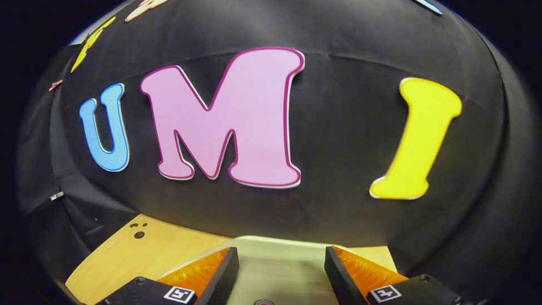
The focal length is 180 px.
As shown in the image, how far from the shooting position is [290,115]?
11.66 inches

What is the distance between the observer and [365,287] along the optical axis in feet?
0.199

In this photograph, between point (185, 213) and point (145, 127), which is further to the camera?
point (185, 213)

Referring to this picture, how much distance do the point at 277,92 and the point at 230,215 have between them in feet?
1.197

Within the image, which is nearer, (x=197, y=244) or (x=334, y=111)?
(x=334, y=111)

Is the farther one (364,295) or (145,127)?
(145,127)

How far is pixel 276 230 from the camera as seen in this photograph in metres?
0.444

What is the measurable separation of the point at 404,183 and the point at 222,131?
39.0cm

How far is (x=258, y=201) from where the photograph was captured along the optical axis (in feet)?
1.303

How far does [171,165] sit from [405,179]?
1.738 feet

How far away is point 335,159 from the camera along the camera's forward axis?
12.40 inches

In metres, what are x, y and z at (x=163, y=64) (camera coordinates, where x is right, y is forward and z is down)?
(-0.228, 0.288, -0.220)

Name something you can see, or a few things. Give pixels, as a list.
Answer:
- lid (274, 298)

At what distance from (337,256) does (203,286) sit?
99 millimetres

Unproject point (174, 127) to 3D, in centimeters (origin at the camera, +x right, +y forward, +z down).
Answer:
(-20.4, 34.4, -6.6)

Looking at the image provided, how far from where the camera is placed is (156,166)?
0.409 meters

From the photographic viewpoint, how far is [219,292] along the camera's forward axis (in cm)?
7.1

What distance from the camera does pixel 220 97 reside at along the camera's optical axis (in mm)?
302
